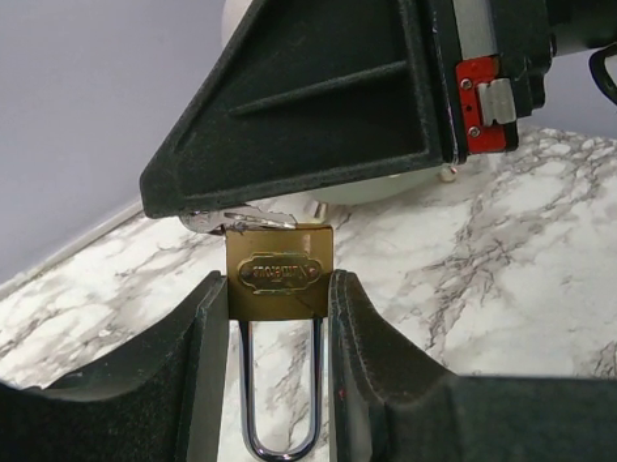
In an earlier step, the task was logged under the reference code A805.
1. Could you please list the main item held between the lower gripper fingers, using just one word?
Padlock
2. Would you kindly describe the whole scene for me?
Two dark gripper fingers hold a brass padlock upside down, with its shackle pointing downward. Above it, a black, wedge-shaped robot part reaches in beside a small silver metal piece at the top of the padlock. A white marbled surface and a plain pale wall are in the background.
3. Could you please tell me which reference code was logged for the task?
A805
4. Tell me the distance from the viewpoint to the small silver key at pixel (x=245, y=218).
~14.6 cm
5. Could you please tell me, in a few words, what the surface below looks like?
White with grey marbling
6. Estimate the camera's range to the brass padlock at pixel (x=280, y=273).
~13.9 cm
